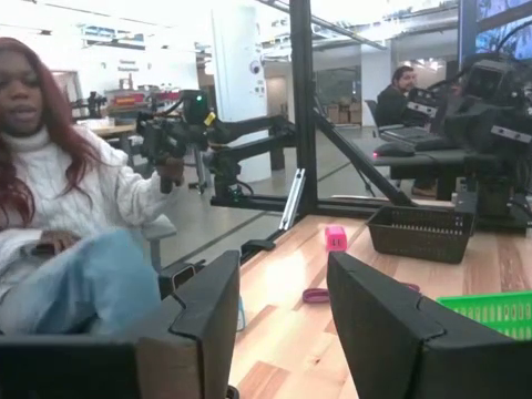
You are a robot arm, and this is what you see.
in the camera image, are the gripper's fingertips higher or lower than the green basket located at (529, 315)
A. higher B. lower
A
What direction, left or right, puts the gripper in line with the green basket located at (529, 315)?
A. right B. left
A
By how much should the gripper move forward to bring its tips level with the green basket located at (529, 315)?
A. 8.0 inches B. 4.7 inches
A
